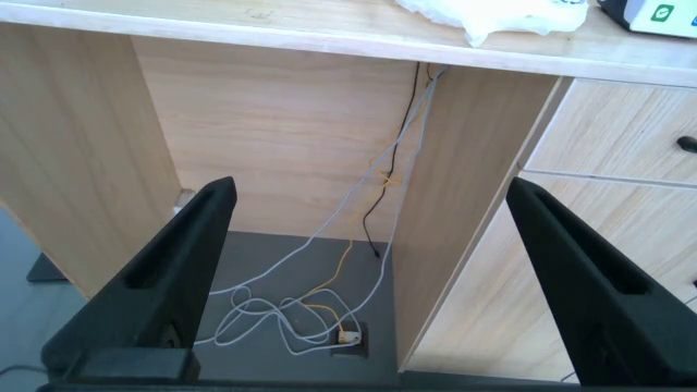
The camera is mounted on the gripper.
<question>Looking at this photo, what's the depth of point (408, 38) in cm? No need to be exact.</question>
<answer>Around 39 cm.</answer>
<question>Is point (68, 161) or is point (216, 64) the farther one from the camera?</question>
<answer>My answer is point (216, 64).</answer>
<question>what depth is point (651, 240) at
Answer in cm. No need to be exact.</question>
<answer>59 cm, roughly.</answer>
<question>What's the front-to-back distance from point (429, 157) to point (61, 296), relative to the camera in cm? No need to be exact.</question>
<answer>Depth difference is 28 cm.</answer>
<question>Any idea how far point (157, 103) is from point (429, 157) in cm? No need to be exact.</question>
<answer>It comes to 75 cm.</answer>
<question>the camera and point (157, 103) more than 130 cm apart? True or false?</question>
<answer>false</answer>
<question>How far are point (216, 64) and point (61, 296) from each other in cm? No need to be exact.</question>
<answer>About 93 cm apart.</answer>
